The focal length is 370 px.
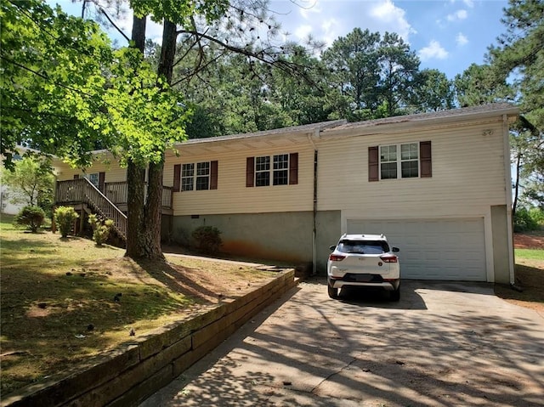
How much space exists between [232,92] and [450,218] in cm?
1909

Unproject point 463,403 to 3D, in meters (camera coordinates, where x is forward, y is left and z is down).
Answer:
(3.54, -1.85, 1.93)

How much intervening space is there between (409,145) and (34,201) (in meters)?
20.1

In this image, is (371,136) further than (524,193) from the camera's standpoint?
No

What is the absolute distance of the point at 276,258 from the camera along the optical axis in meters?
14.8

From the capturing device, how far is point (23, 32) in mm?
3963

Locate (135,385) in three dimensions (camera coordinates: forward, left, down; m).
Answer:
(3.35, 1.25, 1.66)

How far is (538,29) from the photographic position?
16172 mm

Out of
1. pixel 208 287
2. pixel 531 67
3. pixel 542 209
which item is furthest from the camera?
pixel 542 209

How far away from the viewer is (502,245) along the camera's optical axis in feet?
38.8

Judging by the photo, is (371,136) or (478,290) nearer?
(478,290)

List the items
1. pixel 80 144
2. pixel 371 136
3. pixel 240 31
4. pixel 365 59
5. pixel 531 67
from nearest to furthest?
pixel 80 144 < pixel 240 31 < pixel 371 136 < pixel 531 67 < pixel 365 59

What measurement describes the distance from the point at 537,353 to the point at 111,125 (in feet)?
22.3

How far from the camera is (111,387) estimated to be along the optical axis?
9.98 feet

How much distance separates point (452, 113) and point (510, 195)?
3.49m

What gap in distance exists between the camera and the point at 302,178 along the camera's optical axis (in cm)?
1477

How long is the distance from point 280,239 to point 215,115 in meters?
16.7

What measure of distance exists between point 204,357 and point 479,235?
423 inches

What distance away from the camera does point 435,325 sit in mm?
6758

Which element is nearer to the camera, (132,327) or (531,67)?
(132,327)

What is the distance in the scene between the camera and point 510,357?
4.95 meters

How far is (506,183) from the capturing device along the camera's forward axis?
11.8 meters

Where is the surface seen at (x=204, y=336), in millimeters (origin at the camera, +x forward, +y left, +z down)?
(4898, 902, 1769)
